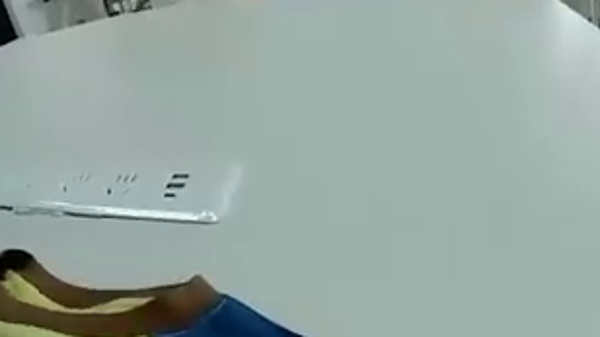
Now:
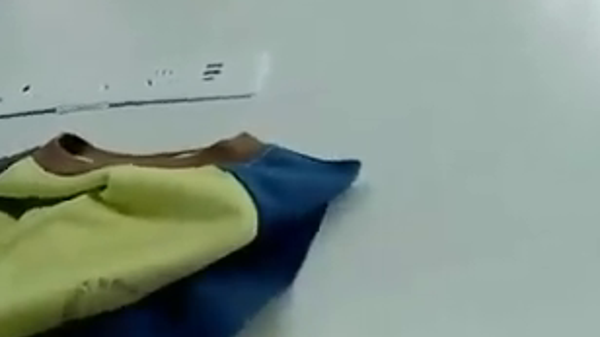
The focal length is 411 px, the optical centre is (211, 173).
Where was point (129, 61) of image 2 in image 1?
[97, 157]
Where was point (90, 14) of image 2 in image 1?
[75, 89]
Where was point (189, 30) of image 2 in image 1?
[166, 124]
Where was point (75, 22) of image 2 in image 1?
[58, 97]
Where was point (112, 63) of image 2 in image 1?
[80, 156]
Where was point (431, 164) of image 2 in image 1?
[406, 331]
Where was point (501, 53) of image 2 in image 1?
[511, 167]
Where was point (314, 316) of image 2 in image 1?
out of view
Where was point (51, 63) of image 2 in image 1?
[25, 145]
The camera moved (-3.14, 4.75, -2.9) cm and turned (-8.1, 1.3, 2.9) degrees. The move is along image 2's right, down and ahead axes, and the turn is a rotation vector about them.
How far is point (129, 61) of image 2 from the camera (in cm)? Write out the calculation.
In image 1: (97, 157)
Lens distortion: small
With the camera's turn undone = (97, 157) rotated by (8.1, -1.3, -2.9) degrees = (83, 104)
Parallax in x = 83 - 129 = -46 px
Pixels from centre = 83 - 211 = -128 px
Depth = (focal length · move right - pixels from centre · move ahead) / parallax = (411 · (-3.14) - (-128) · (-2.9)) / (-46) = (-1290.54 - 371.2) / (-46) = -1661.74 / (-46) = 36.1 cm
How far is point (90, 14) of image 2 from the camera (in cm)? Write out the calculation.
In image 1: (75, 89)
Lens distortion: too large to triangulate
Depth ≈ 51.9 cm
